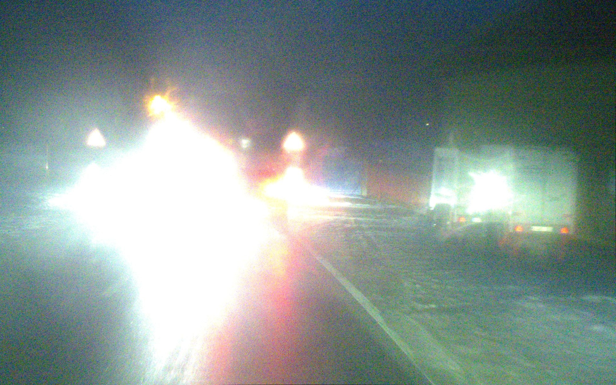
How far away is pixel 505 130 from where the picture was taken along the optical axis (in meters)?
33.5

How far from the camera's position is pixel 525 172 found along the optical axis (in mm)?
25732

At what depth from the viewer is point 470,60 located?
37278 mm

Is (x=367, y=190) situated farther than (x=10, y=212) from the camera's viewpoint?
Yes

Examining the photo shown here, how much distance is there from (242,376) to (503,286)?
7041 mm

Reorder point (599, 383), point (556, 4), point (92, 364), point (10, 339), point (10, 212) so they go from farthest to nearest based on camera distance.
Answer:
point (10, 212)
point (556, 4)
point (10, 339)
point (92, 364)
point (599, 383)

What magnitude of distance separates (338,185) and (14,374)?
148 feet

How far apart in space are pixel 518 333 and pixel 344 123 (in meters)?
43.4

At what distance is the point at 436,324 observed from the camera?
413 inches

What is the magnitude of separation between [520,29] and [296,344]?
941 inches

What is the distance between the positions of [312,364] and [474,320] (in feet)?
8.14

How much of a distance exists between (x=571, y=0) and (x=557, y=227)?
6203 mm

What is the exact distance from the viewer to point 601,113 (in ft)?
87.0

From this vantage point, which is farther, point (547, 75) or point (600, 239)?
point (547, 75)

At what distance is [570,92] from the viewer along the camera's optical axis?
1120 inches

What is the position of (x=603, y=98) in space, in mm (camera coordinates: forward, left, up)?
(26340, -7115, 2144)

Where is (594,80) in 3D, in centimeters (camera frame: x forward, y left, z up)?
(2711, -710, 265)

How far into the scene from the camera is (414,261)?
18.1 metres

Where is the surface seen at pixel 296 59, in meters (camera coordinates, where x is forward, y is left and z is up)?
(52.86, 0.43, 6.16)

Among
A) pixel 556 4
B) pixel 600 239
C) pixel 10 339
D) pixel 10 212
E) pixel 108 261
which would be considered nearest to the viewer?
pixel 10 339

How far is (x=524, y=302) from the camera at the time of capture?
1275 cm

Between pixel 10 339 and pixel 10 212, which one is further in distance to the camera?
pixel 10 212

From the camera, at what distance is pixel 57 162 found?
53.4m
